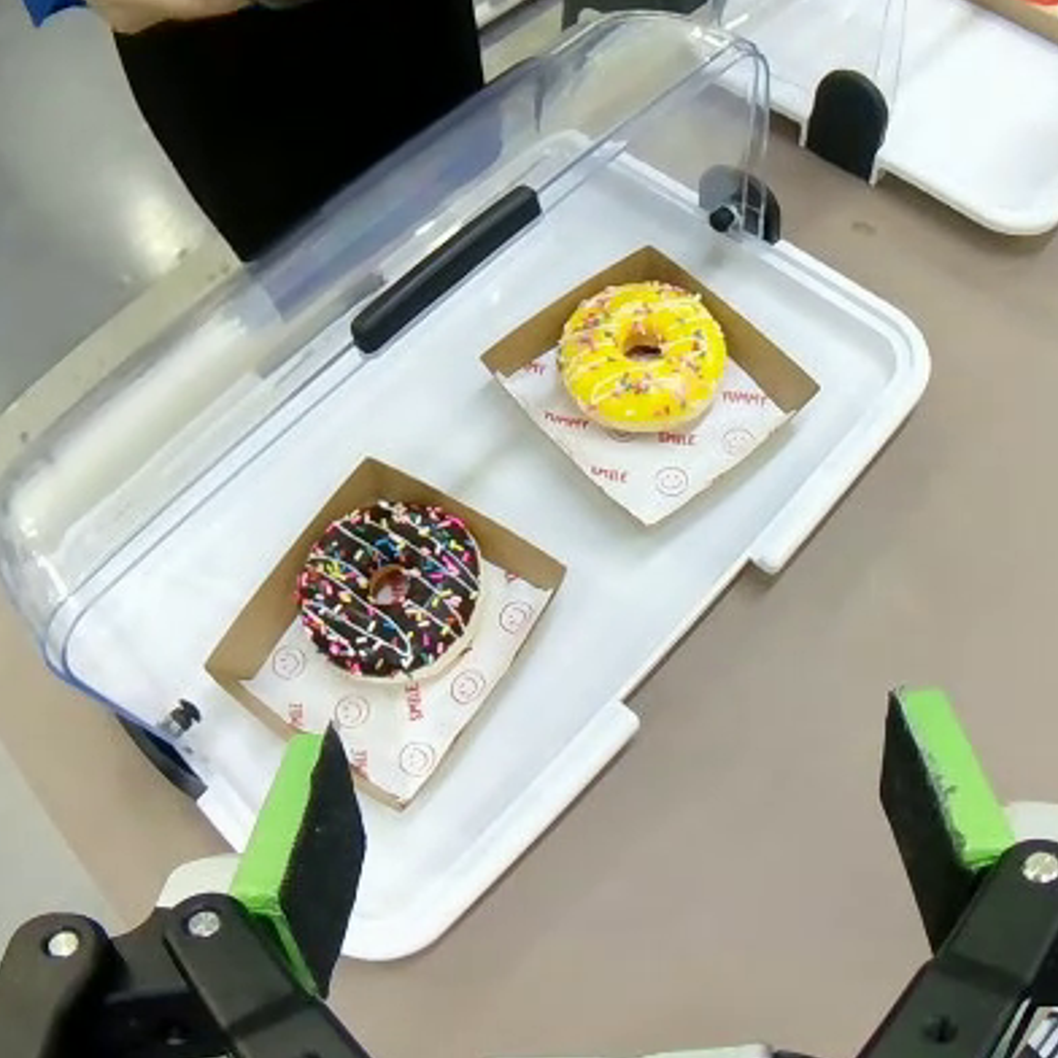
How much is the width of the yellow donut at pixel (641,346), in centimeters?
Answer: approximately 9.1 centimeters
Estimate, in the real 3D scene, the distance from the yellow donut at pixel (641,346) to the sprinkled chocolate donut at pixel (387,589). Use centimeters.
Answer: approximately 19.6 centimeters
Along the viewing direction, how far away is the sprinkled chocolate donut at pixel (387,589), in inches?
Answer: approximately 18.3 inches
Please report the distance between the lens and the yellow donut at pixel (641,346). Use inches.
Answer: approximately 21.5 inches
